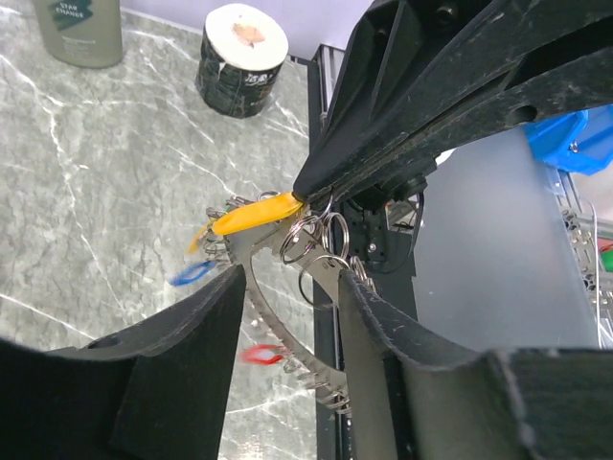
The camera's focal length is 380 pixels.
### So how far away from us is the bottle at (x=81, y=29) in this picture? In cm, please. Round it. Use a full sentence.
From where the picture was taken, the bottle at (x=81, y=29) is about 42 centimeters away.

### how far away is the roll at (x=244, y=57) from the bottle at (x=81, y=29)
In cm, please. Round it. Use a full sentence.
The segment joining the bottle at (x=81, y=29) and the roll at (x=244, y=57) has a length of 18 centimeters.

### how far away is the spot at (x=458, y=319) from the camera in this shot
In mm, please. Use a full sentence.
The range from the camera to the spot at (x=458, y=319) is 535 millimeters.

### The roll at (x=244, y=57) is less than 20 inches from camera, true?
Yep

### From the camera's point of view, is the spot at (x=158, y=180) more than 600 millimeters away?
Nope

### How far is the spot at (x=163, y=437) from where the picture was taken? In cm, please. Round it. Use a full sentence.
From the viewpoint of this photo, the spot at (x=163, y=437) is 7 centimeters away.

